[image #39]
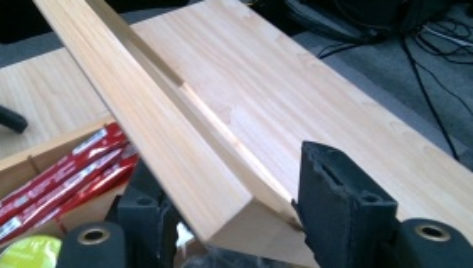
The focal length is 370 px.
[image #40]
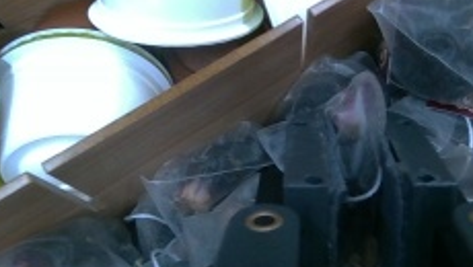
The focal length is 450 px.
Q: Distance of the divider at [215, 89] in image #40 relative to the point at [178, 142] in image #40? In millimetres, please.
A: approximately 18 mm
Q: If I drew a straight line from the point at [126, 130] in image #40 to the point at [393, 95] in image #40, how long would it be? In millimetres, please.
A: approximately 61 mm
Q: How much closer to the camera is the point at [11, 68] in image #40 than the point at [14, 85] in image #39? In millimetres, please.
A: 324 mm
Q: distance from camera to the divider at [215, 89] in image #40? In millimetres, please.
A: approximately 111 mm
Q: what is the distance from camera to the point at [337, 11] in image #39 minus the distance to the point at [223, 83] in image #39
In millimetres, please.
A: approximately 1207 mm
